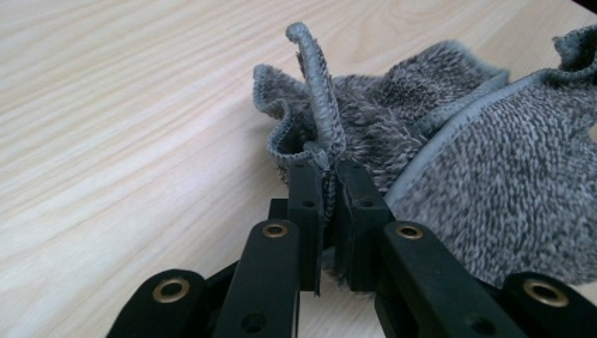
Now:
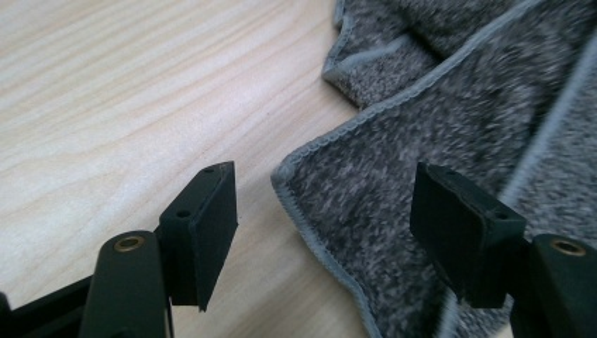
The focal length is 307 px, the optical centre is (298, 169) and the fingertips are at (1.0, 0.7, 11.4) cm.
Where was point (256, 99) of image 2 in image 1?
[201, 186]
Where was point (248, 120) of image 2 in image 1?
[191, 211]
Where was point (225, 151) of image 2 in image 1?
[164, 249]
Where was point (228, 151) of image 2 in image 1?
[168, 248]
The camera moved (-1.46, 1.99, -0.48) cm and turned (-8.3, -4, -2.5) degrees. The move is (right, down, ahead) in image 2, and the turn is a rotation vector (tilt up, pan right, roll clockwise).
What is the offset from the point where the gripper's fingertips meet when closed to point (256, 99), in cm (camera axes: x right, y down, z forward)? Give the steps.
In image 1: (201, 186)
Lens distortion: small
With the camera's turn undone = (201, 186) rotated by (8.3, 4, 2.5) degrees = (224, 138)
Shift in y = 138 - 99 = 39 px
Pixels from centre = 138 - 169 = -31 px
Depth = (focal length * move down - pixels from centre * move ahead) / shift = (307 * 1.99 - (-31) * (-0.48)) / 39 = (610.93 - 14.88) / 39 = 596.05 / 39 = 15.3 cm
Right of the camera = (x - centre x) * depth / focal length = (256 - 298) * 15.3 / 307 = -2.1 cm
Down from the camera = (y - centre y) * depth / focal length = (99 - 169) * 15.3 / 307 = -3.5 cm
From the fingertips = (right, down, depth) - fingertips = (-2.1, -3.5, 15.3) - (1.0, 0.7, 11.4) = (-3.1, -4.2, 3.9) cm
Between the fingers? no
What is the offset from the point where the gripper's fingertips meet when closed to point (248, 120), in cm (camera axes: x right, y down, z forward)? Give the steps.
In image 1: (191, 211)
Lens distortion: small
With the camera's turn undone = (191, 211) rotated by (8.3, 4, 2.5) degrees = (215, 162)
Shift in y = 162 - 120 = 42 px
Pixels from centre = 162 - 169 = -7 px
Depth = (focal length * move down - pixels from centre * move ahead) / shift = (307 * 1.99 - (-7) * (-0.48)) / 42 = (610.93 - 3.36) / 42 = 607.57 / 42 = 14.5 cm
Right of the camera = (x - centre x) * depth / focal length = (248 - 298) * 14.5 / 307 = -2.4 cm
Down from the camera = (y - centre y) * depth / focal length = (120 - 169) * 14.5 / 307 = -2.3 cm
From the fingertips = (right, down, depth) - fingertips = (-2.4, -2.3, 14.5) - (1.0, 0.7, 11.4) = (-3.4, -3.0, 3.1) cm
Between the fingers? no
